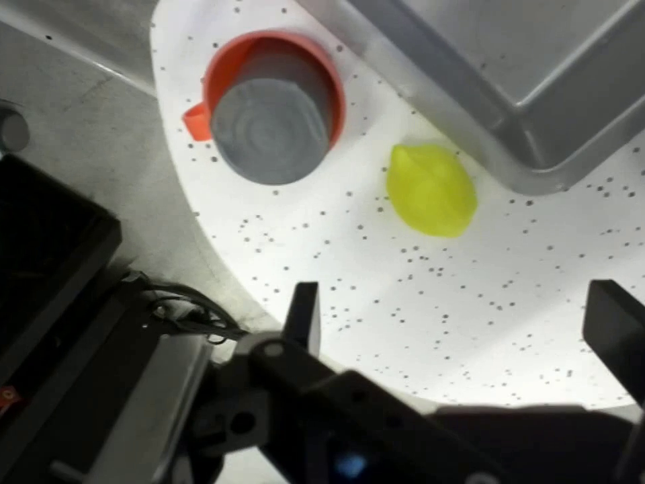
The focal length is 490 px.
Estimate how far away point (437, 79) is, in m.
0.229
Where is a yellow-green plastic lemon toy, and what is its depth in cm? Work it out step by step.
Pixel: (432, 191)
Opposite edges: (386, 185), (476, 194)
Size in the image = sqrt((476 - 386)**2 + (194 - 185)**2) = 90 px
True size ~ 4.3 cm
Distance from the camera = focal length * true size / size in the image = 490 * 4.3 / 90 = 23.4 cm
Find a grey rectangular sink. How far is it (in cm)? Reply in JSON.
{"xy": [426, 77], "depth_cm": 22.2}
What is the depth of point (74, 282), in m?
0.834
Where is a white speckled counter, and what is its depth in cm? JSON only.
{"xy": [452, 336], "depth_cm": 31.8}
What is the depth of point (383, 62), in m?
0.220
